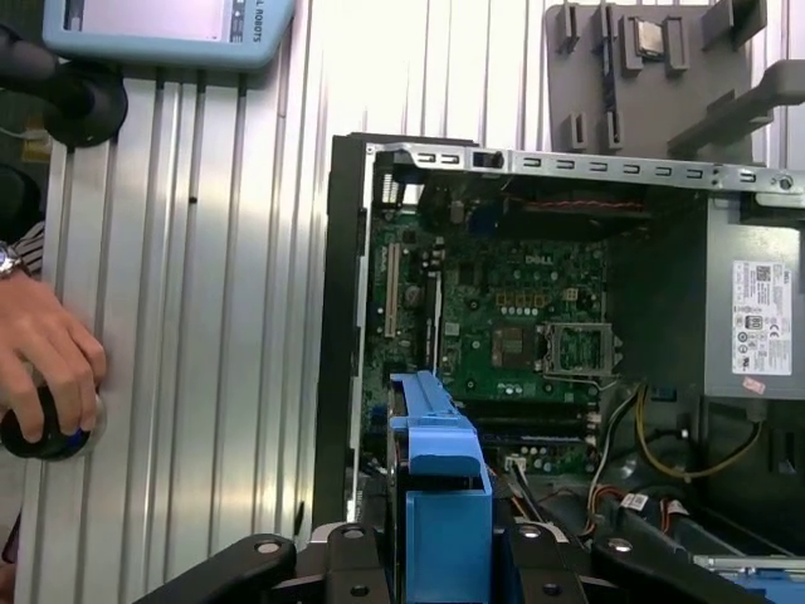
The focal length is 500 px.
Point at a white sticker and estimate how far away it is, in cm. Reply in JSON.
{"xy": [761, 283], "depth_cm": 34.0}
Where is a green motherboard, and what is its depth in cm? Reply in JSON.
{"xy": [468, 307], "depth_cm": 47.1}
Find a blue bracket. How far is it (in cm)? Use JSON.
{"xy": [448, 522], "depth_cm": 12.1}
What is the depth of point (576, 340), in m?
0.475
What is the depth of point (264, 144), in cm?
48.9
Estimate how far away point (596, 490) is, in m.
0.452
